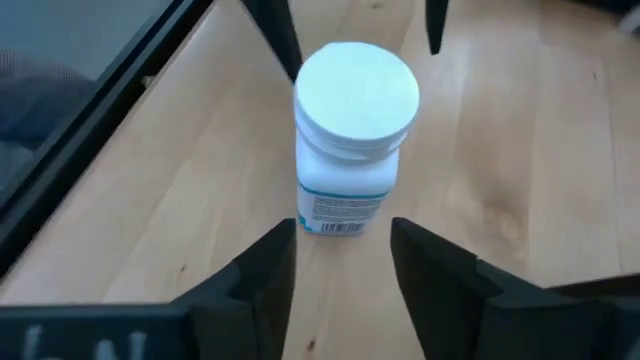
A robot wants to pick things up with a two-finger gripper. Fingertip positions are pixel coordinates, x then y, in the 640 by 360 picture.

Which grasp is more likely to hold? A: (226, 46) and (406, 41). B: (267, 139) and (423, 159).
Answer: B

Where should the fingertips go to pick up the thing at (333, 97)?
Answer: [[267, 142], [423, 149]]

